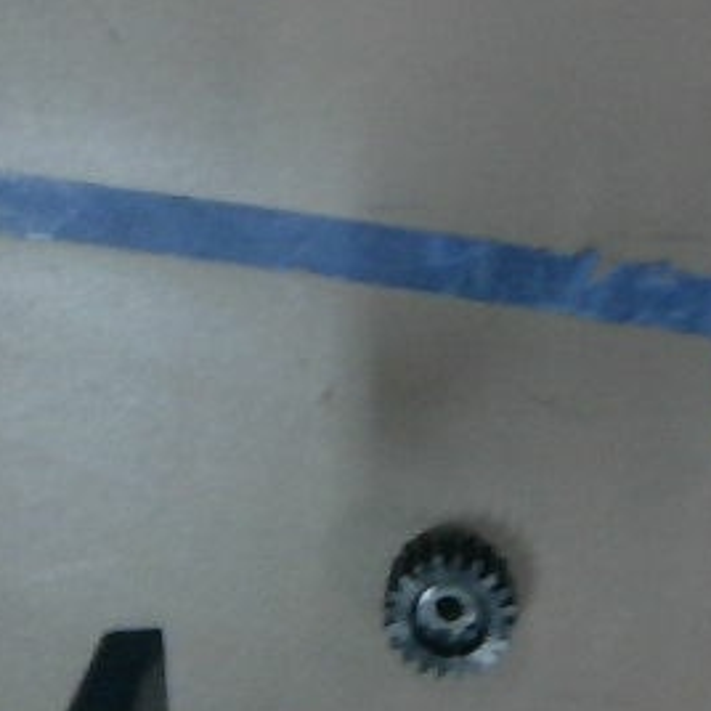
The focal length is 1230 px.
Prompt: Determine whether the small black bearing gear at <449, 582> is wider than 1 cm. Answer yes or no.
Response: yes

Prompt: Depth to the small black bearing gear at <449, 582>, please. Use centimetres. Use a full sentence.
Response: Along the camera's viewing axis, the small black bearing gear at <449, 582> is 20.0 cm out.

